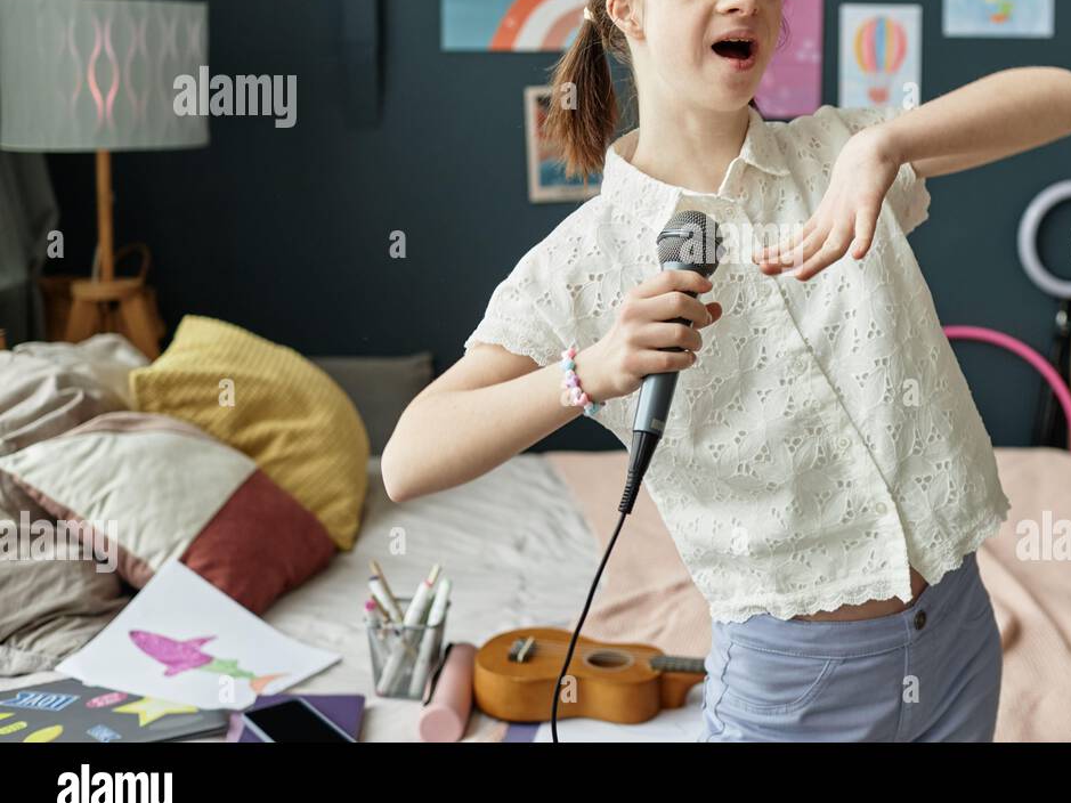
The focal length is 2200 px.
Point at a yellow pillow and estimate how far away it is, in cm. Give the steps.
Position in the image: (266, 415)
Opposite edges: (171, 341), (364, 489)
Apparent size = √((364 − 171)² + (489 − 341)²) = 243 px
Real size ≈ 39.8 cm
Depth = focal length × real size / apparent size = 2200 × 39.8 / 243 = 360.3 cm
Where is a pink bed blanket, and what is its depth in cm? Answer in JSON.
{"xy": [1061, 622], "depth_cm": 331.5}
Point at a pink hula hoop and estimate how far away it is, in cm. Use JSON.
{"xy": [1036, 364], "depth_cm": 447.1}
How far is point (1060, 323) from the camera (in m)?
4.693
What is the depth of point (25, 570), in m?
3.131
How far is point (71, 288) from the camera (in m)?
3.852
